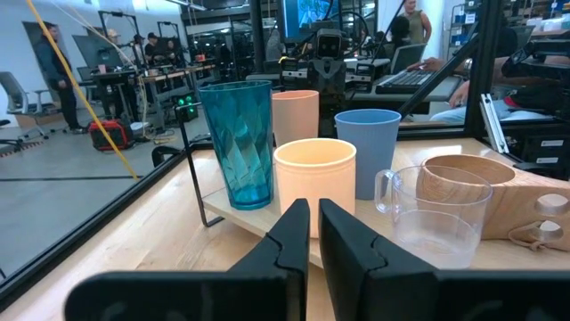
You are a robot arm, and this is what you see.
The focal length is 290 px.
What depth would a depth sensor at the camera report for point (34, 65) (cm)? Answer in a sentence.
Its depth is about 437.1 cm.
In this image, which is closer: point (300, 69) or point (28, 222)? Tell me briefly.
Point (300, 69), it seems.
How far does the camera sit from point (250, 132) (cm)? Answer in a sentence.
Point (250, 132) sits about 34.0 cm away.
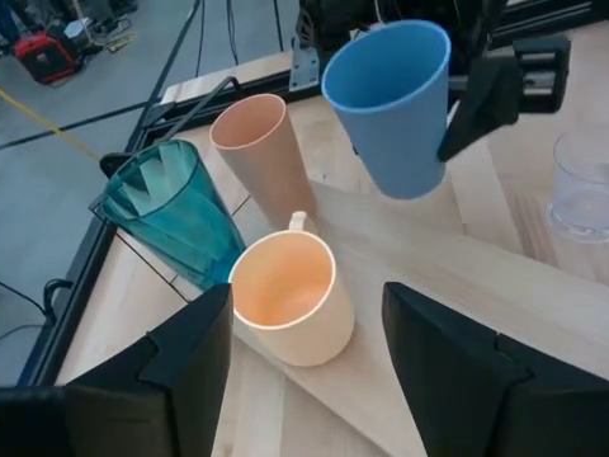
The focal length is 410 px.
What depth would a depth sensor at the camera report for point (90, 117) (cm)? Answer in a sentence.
Its depth is about 293.0 cm.
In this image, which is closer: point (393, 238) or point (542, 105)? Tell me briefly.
Point (542, 105), it seems.
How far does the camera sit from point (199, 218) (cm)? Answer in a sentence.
Point (199, 218) sits about 32.4 cm away.
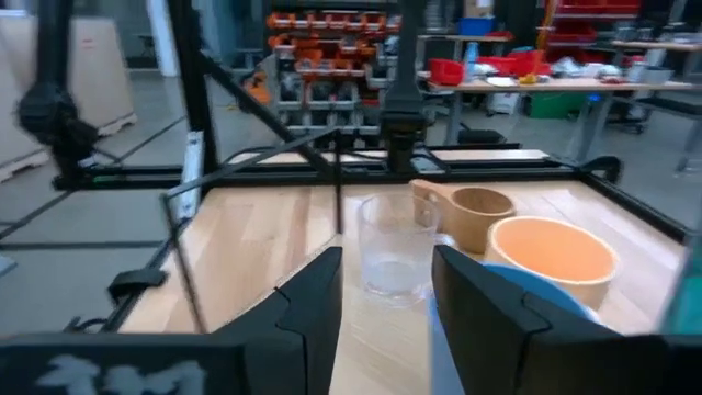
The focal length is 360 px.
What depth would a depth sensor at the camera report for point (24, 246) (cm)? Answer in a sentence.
Its depth is about 186.7 cm.
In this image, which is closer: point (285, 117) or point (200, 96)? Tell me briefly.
Point (200, 96), it seems.
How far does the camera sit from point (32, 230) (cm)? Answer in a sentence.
Point (32, 230) sits about 205.6 cm away.
